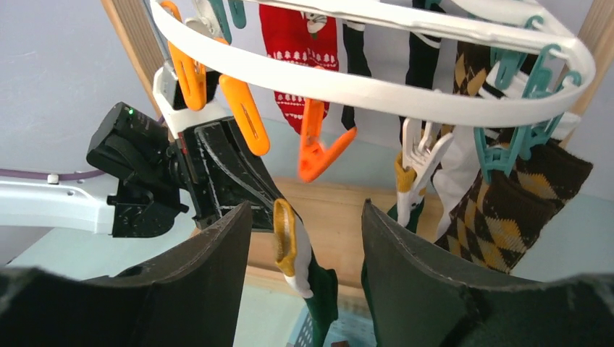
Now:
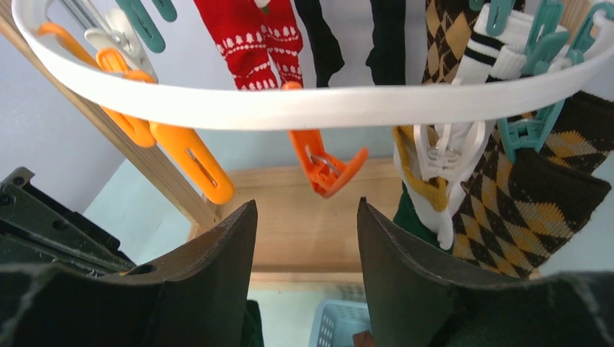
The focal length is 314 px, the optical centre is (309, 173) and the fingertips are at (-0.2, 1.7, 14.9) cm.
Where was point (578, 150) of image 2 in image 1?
[543, 193]
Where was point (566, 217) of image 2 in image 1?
[522, 233]
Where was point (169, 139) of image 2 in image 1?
[232, 90]
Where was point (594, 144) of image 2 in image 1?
[556, 190]
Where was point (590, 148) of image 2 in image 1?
[552, 194]
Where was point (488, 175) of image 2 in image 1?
[472, 198]
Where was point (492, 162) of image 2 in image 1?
[476, 187]
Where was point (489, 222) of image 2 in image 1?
[467, 241]
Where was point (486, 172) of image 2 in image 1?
[471, 196]
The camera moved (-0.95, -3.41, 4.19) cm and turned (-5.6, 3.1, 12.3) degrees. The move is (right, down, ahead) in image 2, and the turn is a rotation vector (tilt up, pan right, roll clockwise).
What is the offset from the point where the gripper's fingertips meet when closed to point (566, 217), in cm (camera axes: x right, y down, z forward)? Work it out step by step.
Same point in image 1: (522, 233)
Lens distortion: small
Without the rotation = (522, 233) rotated by (5.6, -3.1, -12.3) degrees = (501, 158)
Disparity in x = 501 - 566 = -65 px
Pixels from centre = 501 - 309 = 192 px
Depth = (focal length × move right - pixels from centre × move ahead) / disparity = (314 × (-0.95) - 192 × 4.19) / (-65) = (-298.3 - 804.48) / (-65) = -1102.78 / (-65) = 17.0 cm
Right of the camera ≈ 14.2 cm
Down from the camera ≈ 2.4 cm
Offset = (right, down, depth) - fingertips = (14.2, 2.4, 17.0) - (-0.2, 1.7, 14.9) = (14.4, 0.7, 2.1) cm
Between the fingers? no
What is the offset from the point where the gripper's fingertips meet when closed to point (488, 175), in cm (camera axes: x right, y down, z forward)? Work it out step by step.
Same point in image 1: (472, 198)
Lens distortion: small
Without the rotation = (472, 198) rotated by (5.6, -3.1, -12.3) degrees = (450, 135)
Disparity in y = 135 - 175 = -40 px
Pixels from centre = 135 - 173 = -38 px
Depth = (focal length × move down - pixels from centre × move ahead) / disparity = (314 × (-3.41) - (-38) × 4.19) / (-40) = (-1070.74 - (-159.22)) / (-40) = -911.52 / (-40) = 22.8 cm
Right of the camera = (x - centre x) × depth / focal length = (488 - 309) × 22.8 / 314 = 13.0 cm
Down from the camera = (y - centre y) × depth / focal length = (175 - 173) × 22.8 / 314 = 0.1 cm
Offset = (right, down, depth) - fingertips = (13.0, 0.1, 22.8) - (-0.2, 1.7, 14.9) = (13.2, -1.6, 7.9) cm
Between the fingers? no
